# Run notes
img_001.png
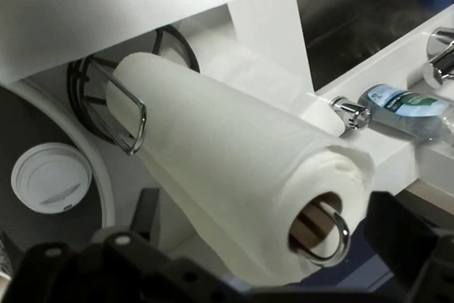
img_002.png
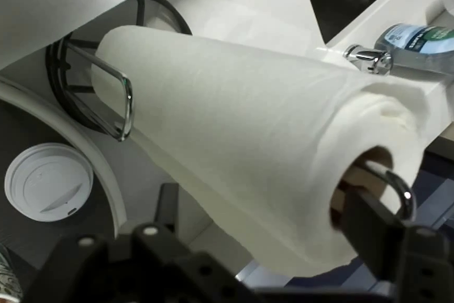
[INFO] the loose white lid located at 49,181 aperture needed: 88 millimeters.
